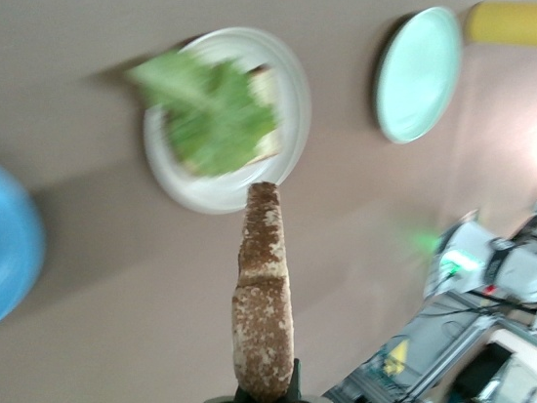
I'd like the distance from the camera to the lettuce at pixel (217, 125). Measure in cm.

39.1 centimetres, roughly.

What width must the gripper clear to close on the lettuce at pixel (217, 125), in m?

The lettuce at pixel (217, 125): about 0.102 metres.

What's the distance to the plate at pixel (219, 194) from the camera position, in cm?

That's 46.2 centimetres.

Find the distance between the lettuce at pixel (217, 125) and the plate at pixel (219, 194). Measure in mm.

Around 96 millimetres, point to point.

